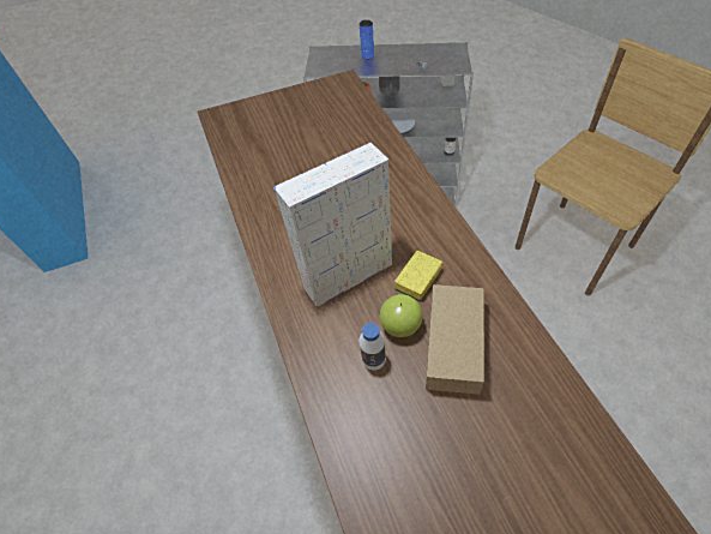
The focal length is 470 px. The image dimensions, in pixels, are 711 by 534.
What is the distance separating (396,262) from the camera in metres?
1.052

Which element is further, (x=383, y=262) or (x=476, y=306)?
(x=383, y=262)

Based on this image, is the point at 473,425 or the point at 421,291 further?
the point at 421,291

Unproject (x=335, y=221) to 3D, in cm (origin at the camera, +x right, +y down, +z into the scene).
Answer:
(-3.5, -8.1, 84.6)

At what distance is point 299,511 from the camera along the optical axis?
160.6 centimetres

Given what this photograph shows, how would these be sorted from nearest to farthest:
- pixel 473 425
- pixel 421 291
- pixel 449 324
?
1. pixel 473 425
2. pixel 449 324
3. pixel 421 291

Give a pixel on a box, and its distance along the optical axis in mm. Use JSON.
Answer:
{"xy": [339, 222], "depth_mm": 855}

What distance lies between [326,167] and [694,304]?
1.930 metres

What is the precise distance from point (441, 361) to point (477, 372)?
66mm

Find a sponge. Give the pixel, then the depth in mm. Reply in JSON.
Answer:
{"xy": [419, 276], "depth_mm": 982}

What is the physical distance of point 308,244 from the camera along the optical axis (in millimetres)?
848

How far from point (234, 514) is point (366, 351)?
3.720 ft

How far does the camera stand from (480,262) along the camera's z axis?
1032 millimetres

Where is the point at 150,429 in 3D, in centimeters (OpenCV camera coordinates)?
(-77.9, 61.7, 183.8)

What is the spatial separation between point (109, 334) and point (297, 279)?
1.448 metres

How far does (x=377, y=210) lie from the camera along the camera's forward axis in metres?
0.890

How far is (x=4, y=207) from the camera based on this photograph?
2053 mm

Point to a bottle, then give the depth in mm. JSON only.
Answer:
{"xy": [372, 347], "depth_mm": 832}

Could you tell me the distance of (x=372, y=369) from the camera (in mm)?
894

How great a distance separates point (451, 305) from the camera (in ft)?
2.966
